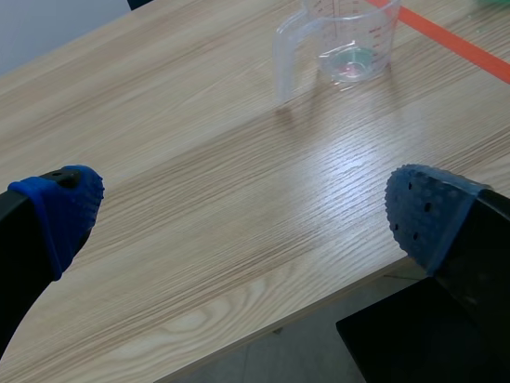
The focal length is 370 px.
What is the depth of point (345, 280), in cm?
27.0
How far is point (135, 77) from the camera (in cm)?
51.9
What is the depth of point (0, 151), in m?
0.509
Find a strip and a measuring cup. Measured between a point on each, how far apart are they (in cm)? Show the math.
Strip: at (467, 50), depth ≈ 36.6 cm
Measuring cup: at (362, 48), depth ≈ 34.7 cm
Difference across the image ≈ 11.5 cm
Depth difference = 36.6 − 34.7 = 1.9 cm
Distance = √(difference across the image² + depth difference²) = √(11.5² + 1.9²) = 11.7 cm
